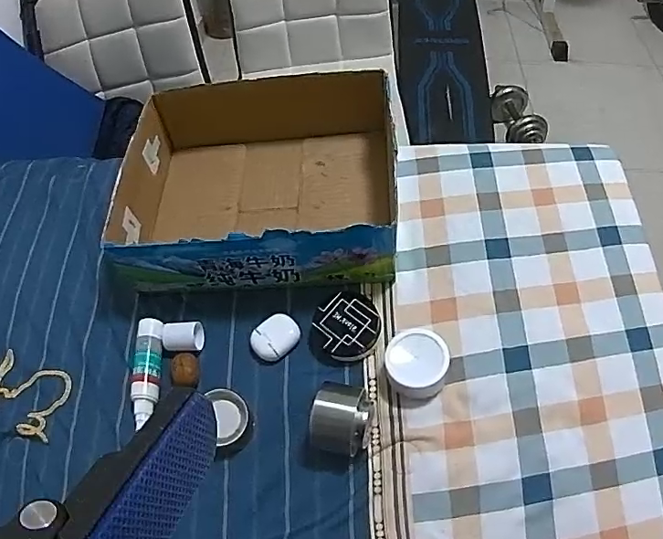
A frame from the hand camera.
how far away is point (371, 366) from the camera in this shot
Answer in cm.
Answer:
63.0 centimetres.
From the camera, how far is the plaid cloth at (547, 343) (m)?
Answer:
0.614 metres.
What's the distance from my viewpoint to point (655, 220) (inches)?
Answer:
59.1 inches.
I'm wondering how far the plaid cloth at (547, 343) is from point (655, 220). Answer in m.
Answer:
1.170 metres.
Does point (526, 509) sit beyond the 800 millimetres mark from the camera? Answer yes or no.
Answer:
No.
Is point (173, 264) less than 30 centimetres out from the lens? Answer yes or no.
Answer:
No.
